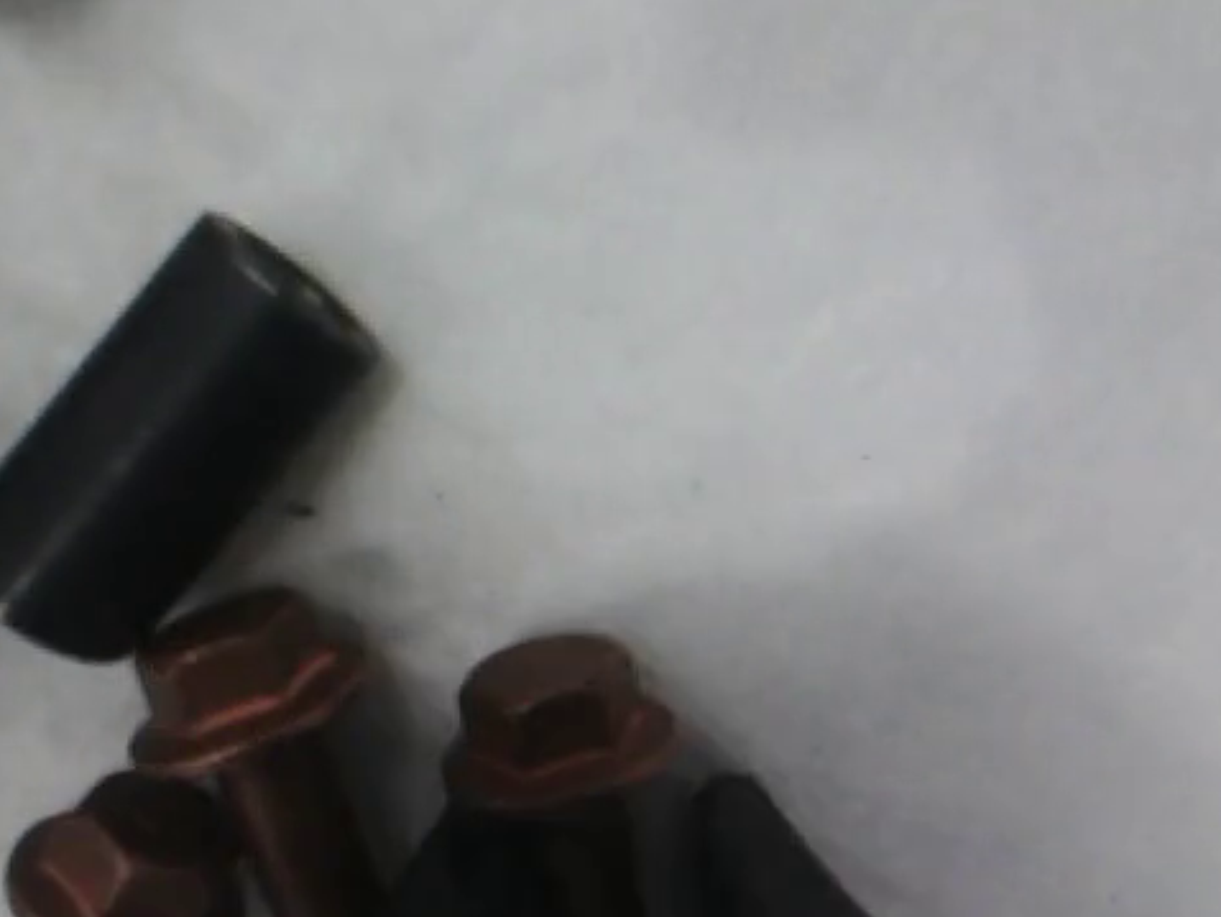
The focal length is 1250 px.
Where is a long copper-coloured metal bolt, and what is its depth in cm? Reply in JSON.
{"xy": [246, 675], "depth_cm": 10.1}
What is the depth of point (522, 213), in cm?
10.8
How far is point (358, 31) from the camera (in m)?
0.10
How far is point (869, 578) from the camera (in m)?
0.12
